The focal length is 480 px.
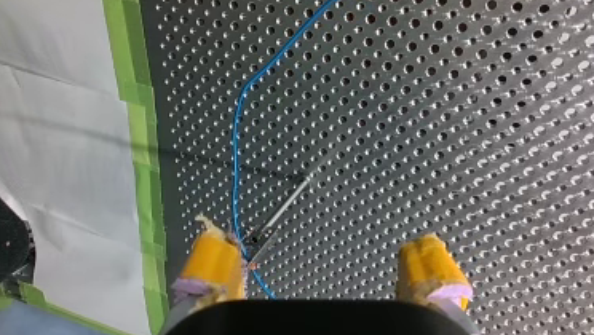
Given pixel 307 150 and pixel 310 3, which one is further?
pixel 307 150

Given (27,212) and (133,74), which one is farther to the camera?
(27,212)

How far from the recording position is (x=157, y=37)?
21.08 inches

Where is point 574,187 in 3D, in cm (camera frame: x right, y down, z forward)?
(24.8, 1.8, 42.4)

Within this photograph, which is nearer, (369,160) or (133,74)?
(369,160)

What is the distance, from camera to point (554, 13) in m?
0.375

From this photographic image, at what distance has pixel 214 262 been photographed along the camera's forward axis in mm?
122

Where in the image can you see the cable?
[241, 94]

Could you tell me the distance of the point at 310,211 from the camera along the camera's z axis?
552 millimetres

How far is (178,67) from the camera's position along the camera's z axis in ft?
1.777

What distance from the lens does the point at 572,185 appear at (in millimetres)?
424

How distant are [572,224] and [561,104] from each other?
11.7 centimetres

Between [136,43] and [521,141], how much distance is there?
0.416 meters

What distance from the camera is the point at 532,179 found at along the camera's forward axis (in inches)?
17.15

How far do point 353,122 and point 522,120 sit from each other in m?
0.155

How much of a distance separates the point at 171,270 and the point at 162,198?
121mm

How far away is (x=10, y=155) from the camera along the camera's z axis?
756mm

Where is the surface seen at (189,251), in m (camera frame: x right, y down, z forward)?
(-0.148, 0.115, 0.664)

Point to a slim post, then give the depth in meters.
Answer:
(281, 208), 0.482 meters
